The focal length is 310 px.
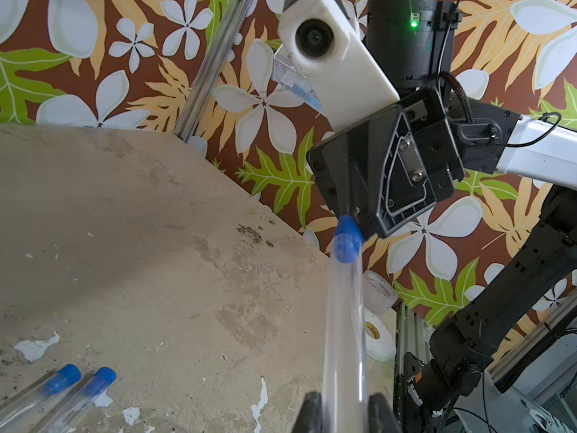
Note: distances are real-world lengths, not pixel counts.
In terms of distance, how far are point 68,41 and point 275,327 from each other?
534 millimetres

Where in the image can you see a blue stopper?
(346,244)

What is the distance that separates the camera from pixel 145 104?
78.1 centimetres

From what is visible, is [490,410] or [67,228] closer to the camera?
[67,228]

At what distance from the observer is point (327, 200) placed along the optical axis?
24.1 cm

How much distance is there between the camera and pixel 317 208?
83.7 centimetres

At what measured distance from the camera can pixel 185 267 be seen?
486mm

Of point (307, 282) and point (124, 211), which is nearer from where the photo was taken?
point (124, 211)

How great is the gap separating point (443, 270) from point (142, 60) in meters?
0.793

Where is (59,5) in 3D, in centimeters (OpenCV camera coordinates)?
(-32.4, -28.5, 54.1)

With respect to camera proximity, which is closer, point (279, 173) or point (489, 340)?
point (489, 340)

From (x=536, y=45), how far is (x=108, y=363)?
33.76 inches

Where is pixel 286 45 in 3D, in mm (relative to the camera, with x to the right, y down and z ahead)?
(1, -89, 183)

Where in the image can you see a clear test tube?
(343, 345)

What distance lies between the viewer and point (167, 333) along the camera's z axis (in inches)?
15.04

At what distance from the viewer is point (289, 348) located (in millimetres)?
457

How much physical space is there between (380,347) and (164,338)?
0.379 m

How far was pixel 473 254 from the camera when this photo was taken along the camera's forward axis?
0.697 metres

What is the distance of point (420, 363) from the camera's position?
0.591 metres
